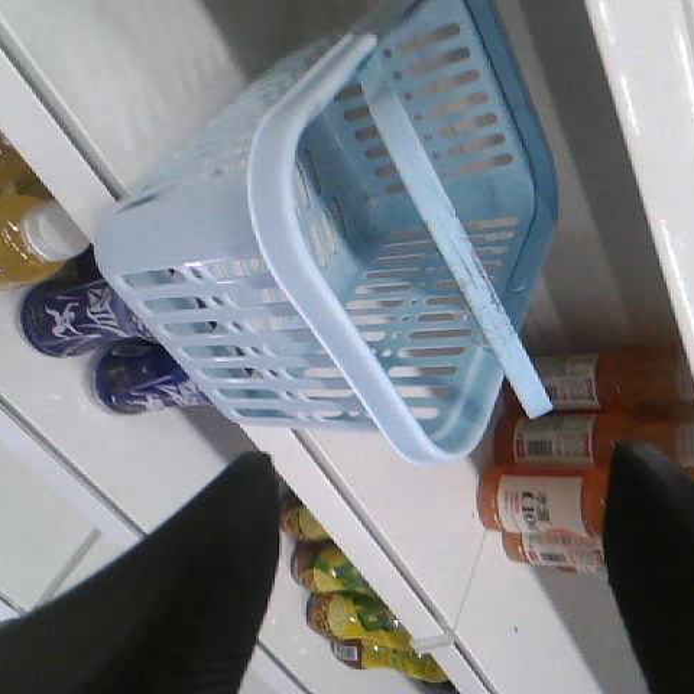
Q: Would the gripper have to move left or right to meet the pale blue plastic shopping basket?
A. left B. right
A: A
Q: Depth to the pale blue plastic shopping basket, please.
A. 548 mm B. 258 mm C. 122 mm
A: A
